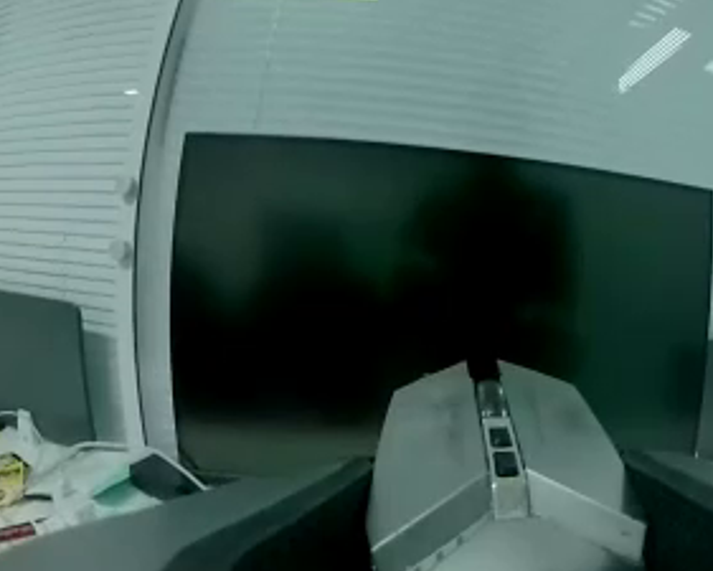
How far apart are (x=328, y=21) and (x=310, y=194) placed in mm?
338

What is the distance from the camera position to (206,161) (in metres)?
0.388

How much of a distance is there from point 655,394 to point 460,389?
16.11 inches

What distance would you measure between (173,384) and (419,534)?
0.394 m

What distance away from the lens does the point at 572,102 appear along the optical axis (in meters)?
0.473

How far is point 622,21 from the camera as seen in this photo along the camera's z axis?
0.446 m

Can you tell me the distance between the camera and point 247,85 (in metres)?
0.551

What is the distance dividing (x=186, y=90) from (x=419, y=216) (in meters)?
0.446

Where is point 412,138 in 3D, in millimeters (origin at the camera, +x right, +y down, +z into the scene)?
(69, -206, 517)

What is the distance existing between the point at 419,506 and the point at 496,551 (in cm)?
1.8

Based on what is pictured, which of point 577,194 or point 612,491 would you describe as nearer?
point 612,491

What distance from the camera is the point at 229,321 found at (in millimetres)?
391

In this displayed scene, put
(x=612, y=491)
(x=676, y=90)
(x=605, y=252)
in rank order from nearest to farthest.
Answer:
(x=612, y=491) → (x=605, y=252) → (x=676, y=90)

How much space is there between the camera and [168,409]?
0.603 metres

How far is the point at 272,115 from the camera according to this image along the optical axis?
0.547 m

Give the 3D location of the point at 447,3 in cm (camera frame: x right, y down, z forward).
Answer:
(10.9, -43.0, 49.5)

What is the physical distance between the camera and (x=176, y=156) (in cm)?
57.4

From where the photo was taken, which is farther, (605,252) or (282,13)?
(282,13)

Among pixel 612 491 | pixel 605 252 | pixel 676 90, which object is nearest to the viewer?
pixel 612 491

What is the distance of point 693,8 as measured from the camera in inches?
16.33

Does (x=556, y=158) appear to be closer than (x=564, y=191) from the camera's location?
No

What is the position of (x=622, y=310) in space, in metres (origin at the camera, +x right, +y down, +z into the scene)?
(0.282, 0.030, 0.344)

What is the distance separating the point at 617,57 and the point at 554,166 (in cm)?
33.2
